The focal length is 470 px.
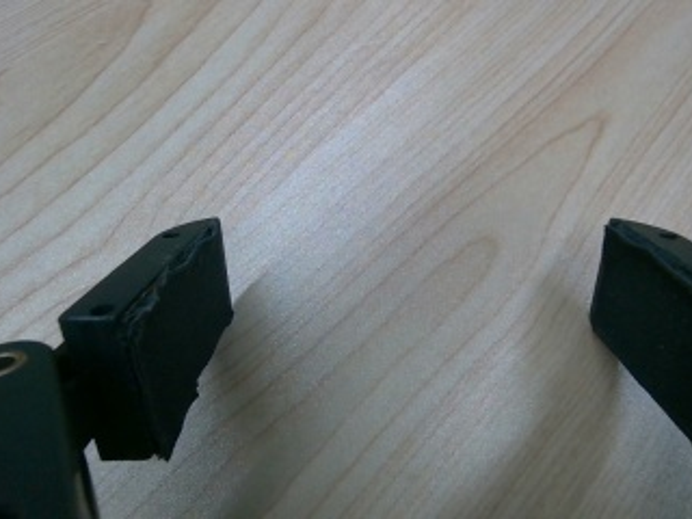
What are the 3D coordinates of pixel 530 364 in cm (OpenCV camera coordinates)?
(3.9, 2.2, 9.5)

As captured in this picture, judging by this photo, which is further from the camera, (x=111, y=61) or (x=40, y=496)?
(x=111, y=61)

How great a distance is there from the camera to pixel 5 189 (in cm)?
12.1

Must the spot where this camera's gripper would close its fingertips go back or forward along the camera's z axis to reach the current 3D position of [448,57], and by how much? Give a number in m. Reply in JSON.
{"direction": "forward", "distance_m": 0.020}

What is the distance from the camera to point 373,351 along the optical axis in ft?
0.324

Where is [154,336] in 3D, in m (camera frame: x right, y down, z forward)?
(-0.027, 0.011, 0.068)

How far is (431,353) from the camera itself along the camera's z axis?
98 mm

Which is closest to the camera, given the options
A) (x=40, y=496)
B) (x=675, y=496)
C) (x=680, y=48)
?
(x=40, y=496)

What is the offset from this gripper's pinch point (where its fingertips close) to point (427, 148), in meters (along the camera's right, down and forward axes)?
(0.003, -0.030, 0.008)

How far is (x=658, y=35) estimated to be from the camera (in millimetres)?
130

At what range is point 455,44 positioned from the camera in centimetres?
13.3

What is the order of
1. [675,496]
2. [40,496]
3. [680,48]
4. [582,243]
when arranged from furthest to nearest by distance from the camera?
[680,48] → [582,243] → [675,496] → [40,496]

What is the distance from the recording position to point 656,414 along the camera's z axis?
3.52 inches

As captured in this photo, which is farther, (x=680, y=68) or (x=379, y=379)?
(x=680, y=68)

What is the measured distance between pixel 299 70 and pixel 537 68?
0.218 feet

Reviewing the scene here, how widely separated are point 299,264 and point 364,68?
6.1cm

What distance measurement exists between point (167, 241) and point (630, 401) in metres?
0.095

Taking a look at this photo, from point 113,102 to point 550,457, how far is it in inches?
5.38

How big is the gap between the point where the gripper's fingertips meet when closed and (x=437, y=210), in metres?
0.014

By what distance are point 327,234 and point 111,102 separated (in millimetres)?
72

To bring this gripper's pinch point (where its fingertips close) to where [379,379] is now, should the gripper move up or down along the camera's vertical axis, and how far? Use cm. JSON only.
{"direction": "down", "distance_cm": 2.3}

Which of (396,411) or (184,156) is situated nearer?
(396,411)

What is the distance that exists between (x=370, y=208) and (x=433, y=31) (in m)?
0.062

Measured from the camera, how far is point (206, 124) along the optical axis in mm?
126

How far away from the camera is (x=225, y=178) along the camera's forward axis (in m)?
0.118

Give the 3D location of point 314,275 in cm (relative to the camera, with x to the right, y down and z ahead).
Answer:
(-0.7, 0.4, 10.7)

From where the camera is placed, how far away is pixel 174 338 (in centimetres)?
7.4
